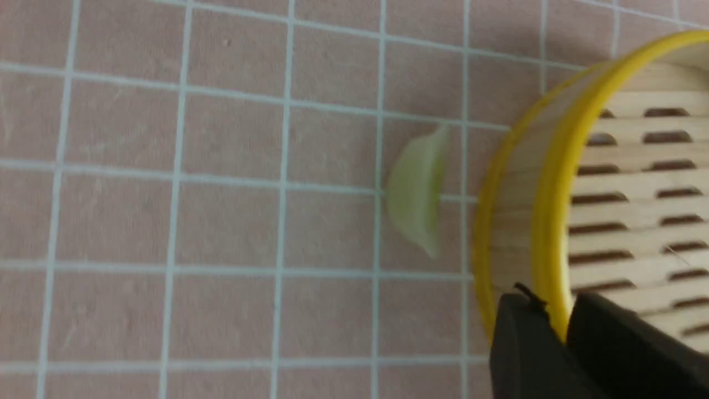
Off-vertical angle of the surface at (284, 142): 90°
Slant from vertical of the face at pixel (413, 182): 89°
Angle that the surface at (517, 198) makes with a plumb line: 5°
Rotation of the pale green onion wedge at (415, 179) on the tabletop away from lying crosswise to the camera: 83°
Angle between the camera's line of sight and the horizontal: 74°
